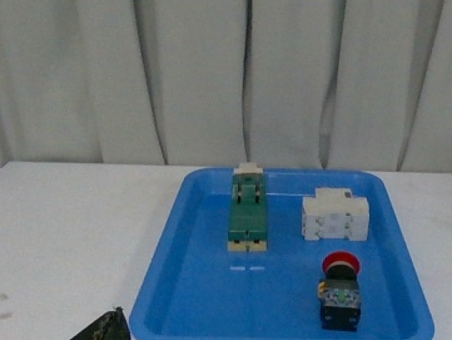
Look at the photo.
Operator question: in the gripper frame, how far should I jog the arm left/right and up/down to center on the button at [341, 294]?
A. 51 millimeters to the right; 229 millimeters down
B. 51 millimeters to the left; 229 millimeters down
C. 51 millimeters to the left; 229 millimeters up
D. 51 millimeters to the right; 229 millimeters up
A. 51 millimeters to the right; 229 millimeters down
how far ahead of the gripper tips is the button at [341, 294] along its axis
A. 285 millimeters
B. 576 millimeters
A. 285 millimeters
